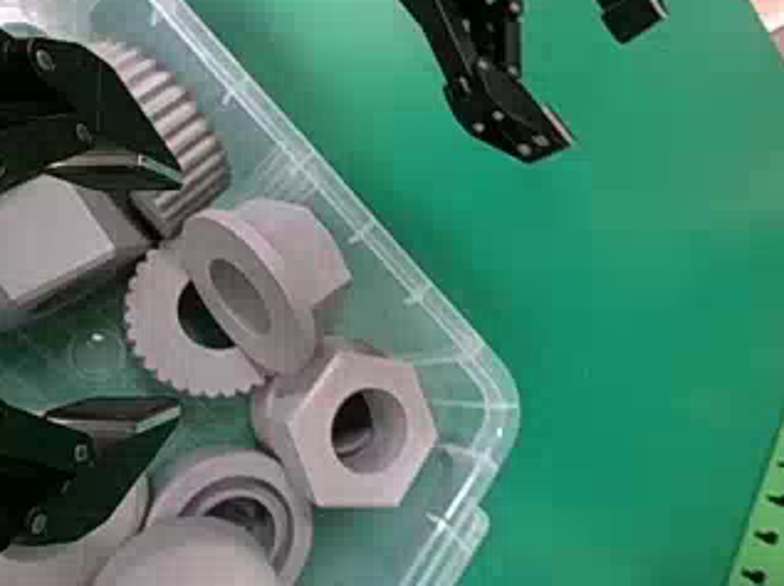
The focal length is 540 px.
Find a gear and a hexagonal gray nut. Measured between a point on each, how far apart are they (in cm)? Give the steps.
Gear: at (204, 372), depth ≈ 31.9 cm
Hexagonal gray nut: at (320, 438), depth ≈ 29.9 cm
Gap in the image plane ≈ 8.1 cm
Depth gap = 31.9 − 29.9 = 2.0 cm
Straight-line distance = √(gap in the image plane² + depth gap²) = √(8.1² + 2.0²) = 8.3 cm
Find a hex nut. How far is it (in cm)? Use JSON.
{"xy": [270, 275], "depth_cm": 25.4}
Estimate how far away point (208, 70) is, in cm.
26.4
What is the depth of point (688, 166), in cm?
68.9
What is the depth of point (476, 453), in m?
0.314
